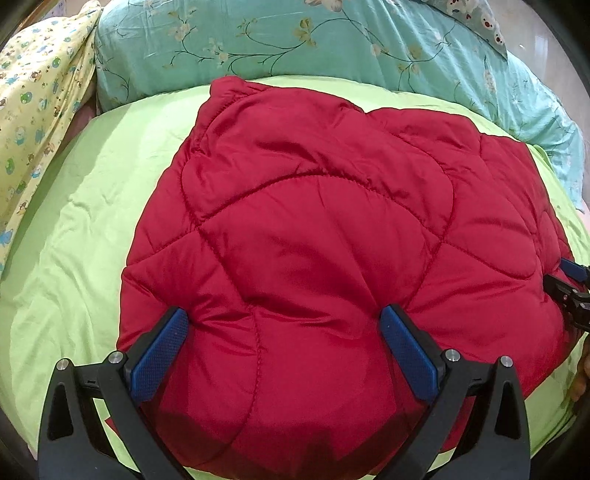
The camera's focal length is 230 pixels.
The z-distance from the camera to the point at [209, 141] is 14 centimeters.
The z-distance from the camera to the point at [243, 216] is 11 centimeters.
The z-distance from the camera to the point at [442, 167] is 13 centimeters.
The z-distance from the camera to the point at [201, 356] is 10 centimeters.
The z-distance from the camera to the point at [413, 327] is 8 centimeters.
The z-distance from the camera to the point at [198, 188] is 12 centimeters.
